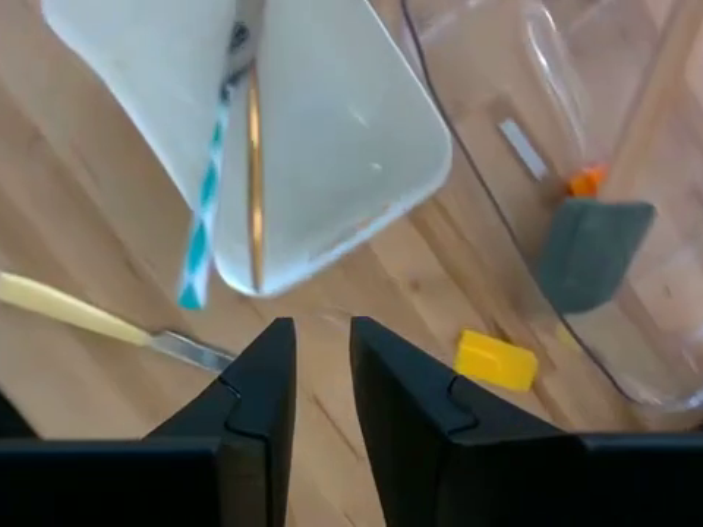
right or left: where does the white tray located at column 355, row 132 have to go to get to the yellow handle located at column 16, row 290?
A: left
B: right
A
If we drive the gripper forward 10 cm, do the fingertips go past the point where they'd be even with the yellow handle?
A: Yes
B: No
B
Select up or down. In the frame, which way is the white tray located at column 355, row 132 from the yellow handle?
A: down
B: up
B
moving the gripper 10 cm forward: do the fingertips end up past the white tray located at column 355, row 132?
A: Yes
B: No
B
